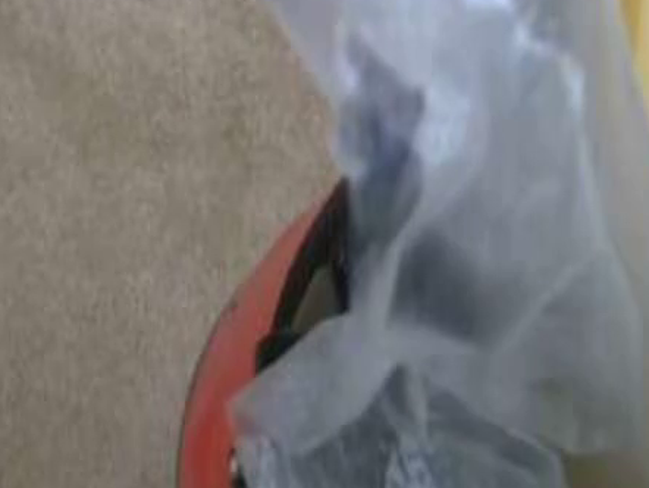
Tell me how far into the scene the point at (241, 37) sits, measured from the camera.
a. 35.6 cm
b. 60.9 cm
b
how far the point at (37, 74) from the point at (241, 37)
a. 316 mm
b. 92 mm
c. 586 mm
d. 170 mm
d
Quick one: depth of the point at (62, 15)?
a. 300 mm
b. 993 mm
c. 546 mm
c
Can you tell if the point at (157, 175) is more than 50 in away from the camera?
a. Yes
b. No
b
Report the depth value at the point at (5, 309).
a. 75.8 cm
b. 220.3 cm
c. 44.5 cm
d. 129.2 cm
c
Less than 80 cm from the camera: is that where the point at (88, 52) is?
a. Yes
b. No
a
